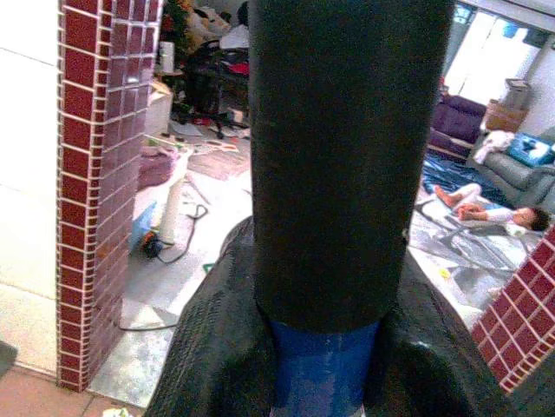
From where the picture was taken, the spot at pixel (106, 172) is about 23.6in away.
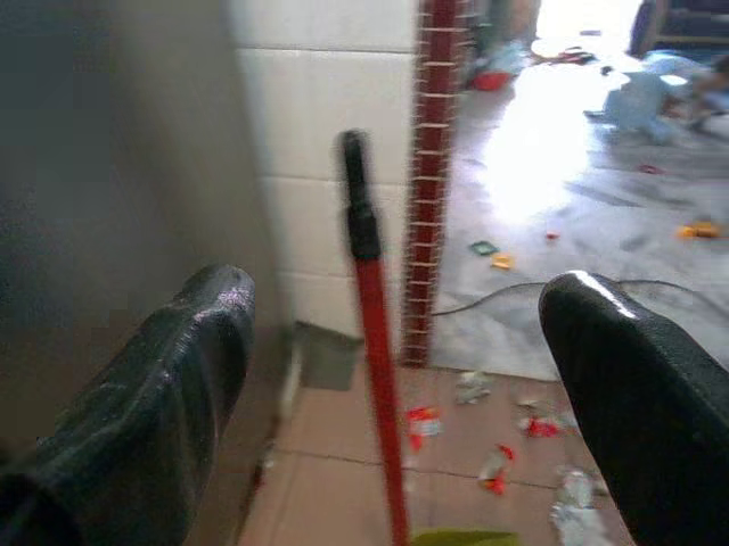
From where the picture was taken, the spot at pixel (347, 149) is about 8.9in away.
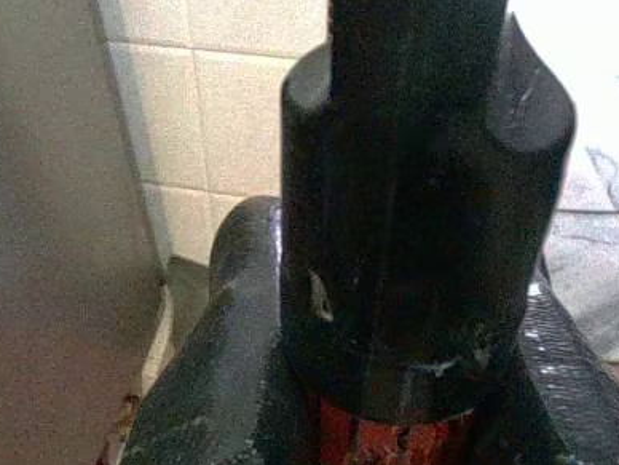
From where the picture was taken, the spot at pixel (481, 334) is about 2.4in away.
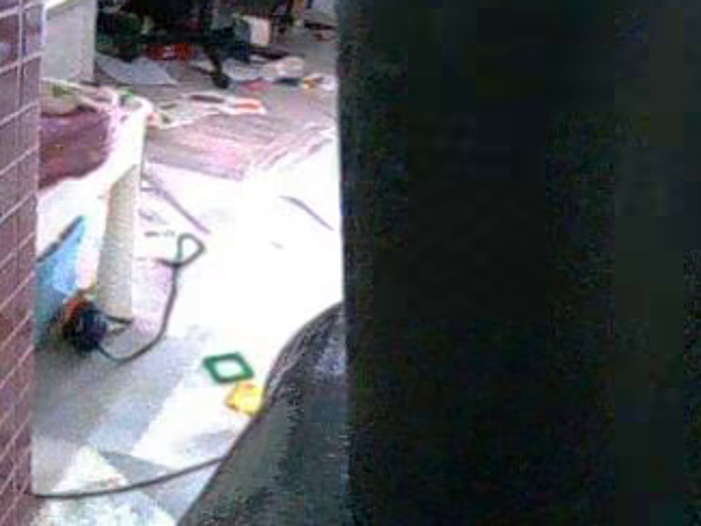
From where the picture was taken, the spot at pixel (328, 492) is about 2.5in away.
